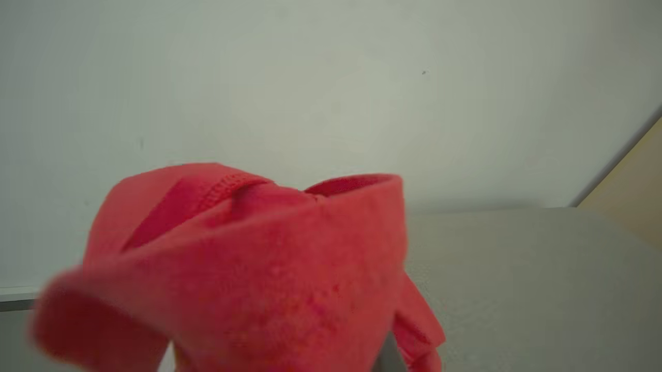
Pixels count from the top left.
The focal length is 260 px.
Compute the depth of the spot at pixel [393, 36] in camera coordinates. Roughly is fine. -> 32 cm.
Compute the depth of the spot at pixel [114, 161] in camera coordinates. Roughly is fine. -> 34 cm.
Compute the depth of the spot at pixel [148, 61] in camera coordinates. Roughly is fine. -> 28 cm.
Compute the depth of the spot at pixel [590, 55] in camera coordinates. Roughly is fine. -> 39 cm.
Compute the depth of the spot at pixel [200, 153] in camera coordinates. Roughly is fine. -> 36 cm.
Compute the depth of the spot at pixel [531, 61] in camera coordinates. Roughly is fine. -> 37 cm.
